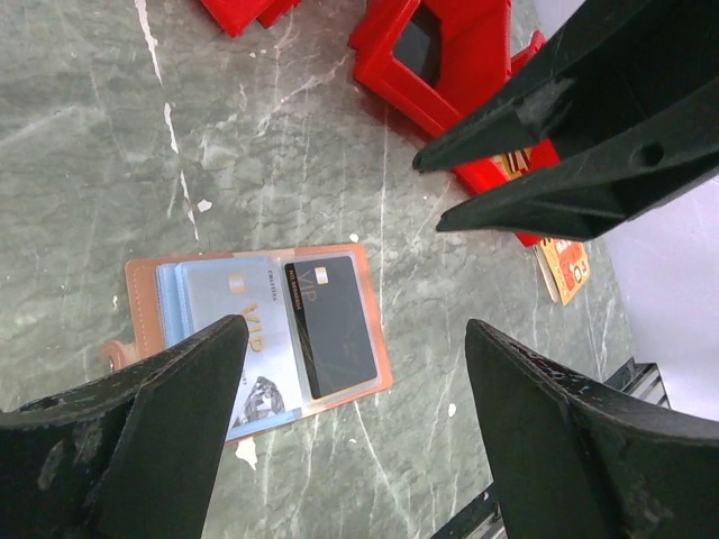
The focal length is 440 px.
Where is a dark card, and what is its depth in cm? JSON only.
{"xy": [328, 309], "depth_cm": 28.6}
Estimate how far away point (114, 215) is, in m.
0.225
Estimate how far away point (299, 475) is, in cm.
25.9
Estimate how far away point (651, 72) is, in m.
0.163
